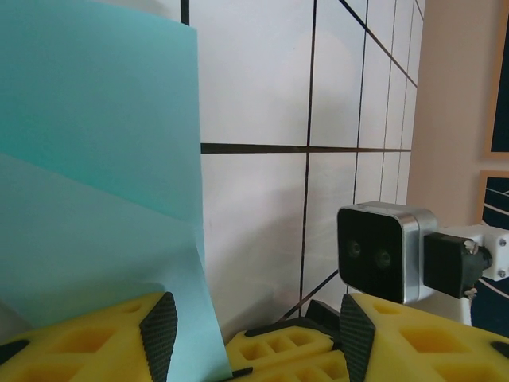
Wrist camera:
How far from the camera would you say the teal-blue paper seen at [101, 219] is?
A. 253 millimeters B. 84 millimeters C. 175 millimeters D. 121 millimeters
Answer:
B. 84 millimeters
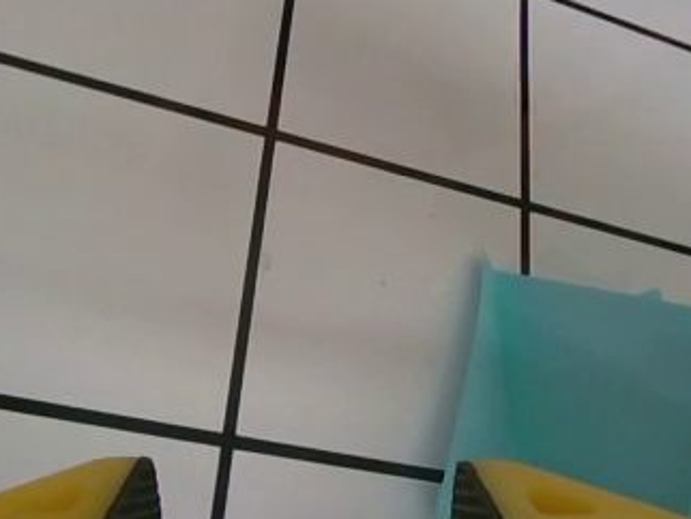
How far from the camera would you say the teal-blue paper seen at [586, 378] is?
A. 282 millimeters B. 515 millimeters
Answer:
A. 282 millimeters
